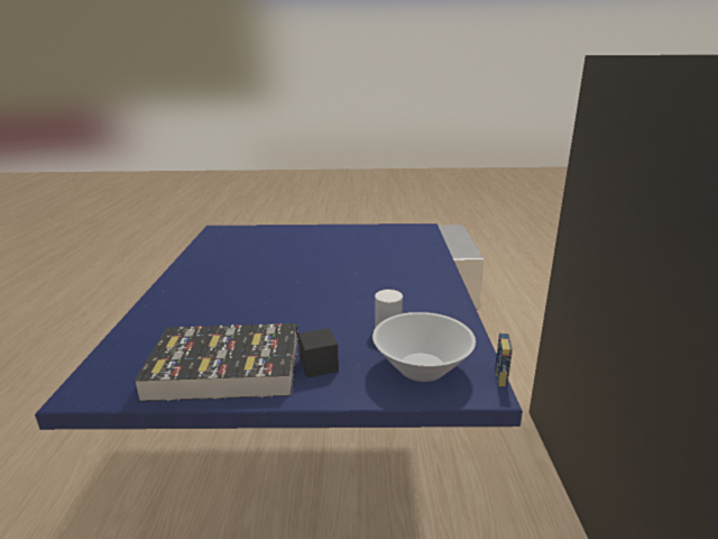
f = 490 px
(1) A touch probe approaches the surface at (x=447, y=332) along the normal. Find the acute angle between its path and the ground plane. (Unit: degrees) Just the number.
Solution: 36
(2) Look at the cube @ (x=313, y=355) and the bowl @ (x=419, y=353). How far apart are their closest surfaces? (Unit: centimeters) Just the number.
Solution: 5
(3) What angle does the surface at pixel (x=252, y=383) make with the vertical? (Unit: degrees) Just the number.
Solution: 1
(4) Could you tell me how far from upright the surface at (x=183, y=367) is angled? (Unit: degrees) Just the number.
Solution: 90
